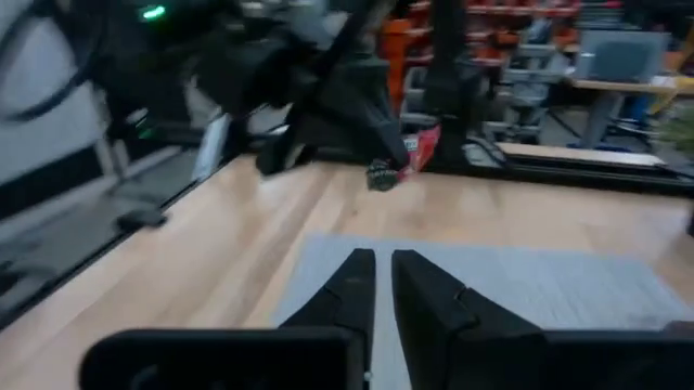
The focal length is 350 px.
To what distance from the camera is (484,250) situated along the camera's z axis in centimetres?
38.4

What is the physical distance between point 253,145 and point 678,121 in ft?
1.872

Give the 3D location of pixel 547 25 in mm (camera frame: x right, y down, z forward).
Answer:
(944, -813, 1671)

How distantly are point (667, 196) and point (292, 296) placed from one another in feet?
1.803

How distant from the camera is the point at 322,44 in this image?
0.748 ft

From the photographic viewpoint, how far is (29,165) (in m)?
1.843

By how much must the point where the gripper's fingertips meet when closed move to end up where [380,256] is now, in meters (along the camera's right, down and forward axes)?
(0.021, 0.046, 0.262)

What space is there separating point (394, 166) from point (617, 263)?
300 millimetres

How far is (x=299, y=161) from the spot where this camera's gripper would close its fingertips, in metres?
0.224

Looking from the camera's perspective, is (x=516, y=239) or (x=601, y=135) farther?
(x=601, y=135)

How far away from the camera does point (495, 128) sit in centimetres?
193.3

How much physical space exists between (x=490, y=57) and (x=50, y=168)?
2.492 m

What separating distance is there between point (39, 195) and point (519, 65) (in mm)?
2651

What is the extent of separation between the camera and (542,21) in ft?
5.509

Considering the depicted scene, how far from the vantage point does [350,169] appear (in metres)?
0.573

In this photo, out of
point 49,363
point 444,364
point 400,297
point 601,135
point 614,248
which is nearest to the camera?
point 444,364

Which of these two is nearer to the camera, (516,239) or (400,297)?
(400,297)

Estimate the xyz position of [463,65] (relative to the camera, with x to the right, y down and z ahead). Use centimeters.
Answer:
(15.5, -17.7, 48.0)

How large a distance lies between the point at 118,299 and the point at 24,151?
214.2 centimetres

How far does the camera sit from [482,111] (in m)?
0.518

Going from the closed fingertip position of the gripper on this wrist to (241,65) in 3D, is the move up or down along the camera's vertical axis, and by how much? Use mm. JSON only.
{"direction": "up", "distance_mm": 93}

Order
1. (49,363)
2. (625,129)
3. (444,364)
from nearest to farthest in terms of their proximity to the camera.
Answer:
1. (444,364)
2. (49,363)
3. (625,129)

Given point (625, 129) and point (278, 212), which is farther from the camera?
point (625, 129)

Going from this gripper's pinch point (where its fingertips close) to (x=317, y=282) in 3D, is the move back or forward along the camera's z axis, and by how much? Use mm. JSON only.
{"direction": "forward", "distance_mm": 227}

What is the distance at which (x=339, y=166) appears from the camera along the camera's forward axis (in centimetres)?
58.1

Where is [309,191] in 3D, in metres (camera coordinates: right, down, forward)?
(-0.058, -0.005, 0.502)

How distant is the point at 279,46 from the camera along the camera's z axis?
0.220 meters
